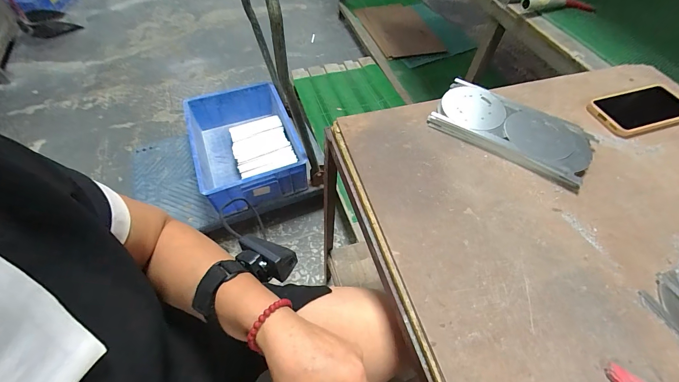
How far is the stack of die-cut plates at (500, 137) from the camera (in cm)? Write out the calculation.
Endpoints: (441, 98), (589, 165)
Physical size ≈ 24.5 cm
Apparent size = sqrt((589 - 441)^2 + (165 - 98)^2) = 162 px
Focal length ≈ 310 px
Depth = focal length * physical size / apparent size = 310 * 24.5 / 162 = 46.9 cm
